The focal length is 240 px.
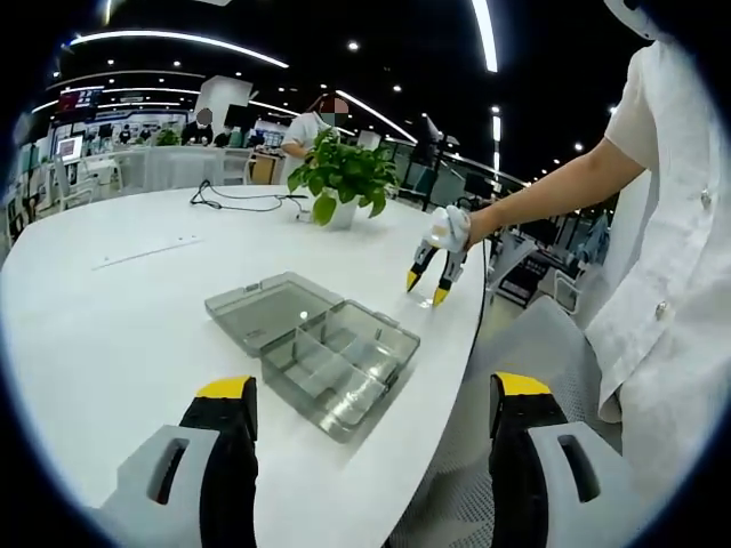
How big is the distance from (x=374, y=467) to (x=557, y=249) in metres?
3.91

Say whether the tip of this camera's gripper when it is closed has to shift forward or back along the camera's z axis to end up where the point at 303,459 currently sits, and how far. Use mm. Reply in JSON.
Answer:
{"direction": "forward", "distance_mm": 43}

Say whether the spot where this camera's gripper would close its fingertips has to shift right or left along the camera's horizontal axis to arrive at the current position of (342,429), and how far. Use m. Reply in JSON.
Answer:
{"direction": "left", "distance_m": 0.032}

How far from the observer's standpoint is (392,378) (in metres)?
0.23

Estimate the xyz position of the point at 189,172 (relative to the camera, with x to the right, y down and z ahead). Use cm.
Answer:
(-87.4, -48.2, 83.9)

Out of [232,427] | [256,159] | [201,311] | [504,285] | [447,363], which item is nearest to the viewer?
[232,427]

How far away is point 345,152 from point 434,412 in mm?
699

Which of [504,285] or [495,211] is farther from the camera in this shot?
[504,285]

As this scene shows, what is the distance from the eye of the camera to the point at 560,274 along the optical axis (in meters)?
2.09

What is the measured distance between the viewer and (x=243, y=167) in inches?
99.18

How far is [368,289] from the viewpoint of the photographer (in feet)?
1.56

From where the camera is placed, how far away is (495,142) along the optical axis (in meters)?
4.14

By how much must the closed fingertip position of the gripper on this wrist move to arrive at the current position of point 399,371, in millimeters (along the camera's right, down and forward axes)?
(27, 48, 130)

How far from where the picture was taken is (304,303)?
1.087 feet

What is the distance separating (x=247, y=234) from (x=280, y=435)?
495 millimetres

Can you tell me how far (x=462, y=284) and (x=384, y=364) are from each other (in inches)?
17.26

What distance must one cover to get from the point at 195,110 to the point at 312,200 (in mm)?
4860

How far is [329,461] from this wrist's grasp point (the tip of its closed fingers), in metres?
0.13

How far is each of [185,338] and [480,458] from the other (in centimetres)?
36.2

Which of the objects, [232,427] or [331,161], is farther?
[331,161]

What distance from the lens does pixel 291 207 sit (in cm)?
88.0

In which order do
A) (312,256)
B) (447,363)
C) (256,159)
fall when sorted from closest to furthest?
(447,363), (312,256), (256,159)

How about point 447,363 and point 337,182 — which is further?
point 337,182

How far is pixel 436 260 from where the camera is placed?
0.78 meters

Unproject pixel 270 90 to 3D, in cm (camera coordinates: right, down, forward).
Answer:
(-229.6, -416.5, 396.6)

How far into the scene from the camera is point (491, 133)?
3930 mm

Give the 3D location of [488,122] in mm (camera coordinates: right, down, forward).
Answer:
(2307, -2956, 3644)
